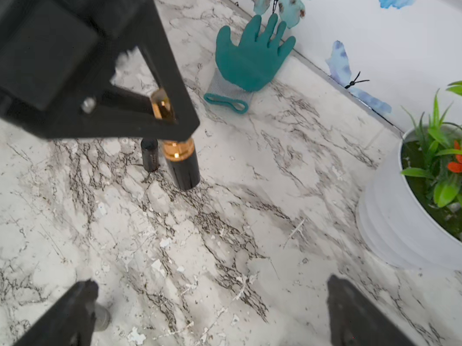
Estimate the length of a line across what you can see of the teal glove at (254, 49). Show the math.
Physical size ≈ 11.7 cm
Edge pixels: (222, 27), (280, 67)
Apparent size = sqrt((280 - 222)^2 + (67 - 27)^2) = 70 px
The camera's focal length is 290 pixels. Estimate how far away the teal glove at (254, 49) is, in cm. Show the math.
Distance = focal length * physical size / apparent size = 290 * 11.7 / 70 = 48.5 cm
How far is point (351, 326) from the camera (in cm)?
8.5
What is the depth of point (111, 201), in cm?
33.5
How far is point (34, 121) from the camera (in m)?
0.089
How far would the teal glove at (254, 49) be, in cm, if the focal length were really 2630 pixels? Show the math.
Distance = focal length * physical size / apparent size = 2630 * 11.7 / 70 = 439.6 cm
